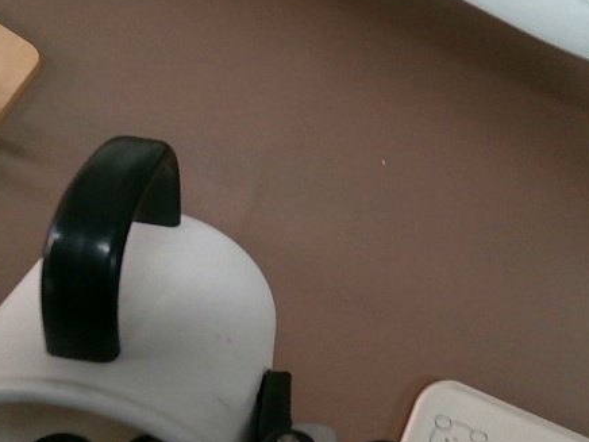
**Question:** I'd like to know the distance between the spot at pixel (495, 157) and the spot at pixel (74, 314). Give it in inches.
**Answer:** about 19.8 inches

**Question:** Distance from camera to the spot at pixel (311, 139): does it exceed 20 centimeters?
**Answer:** yes

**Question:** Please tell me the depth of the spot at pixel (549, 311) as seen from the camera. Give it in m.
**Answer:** about 0.539 meters

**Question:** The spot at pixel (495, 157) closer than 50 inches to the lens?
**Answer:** yes

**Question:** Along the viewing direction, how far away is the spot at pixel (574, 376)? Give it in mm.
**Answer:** about 542 millimeters

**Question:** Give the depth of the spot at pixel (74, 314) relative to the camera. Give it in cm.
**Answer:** about 10.4 centimeters

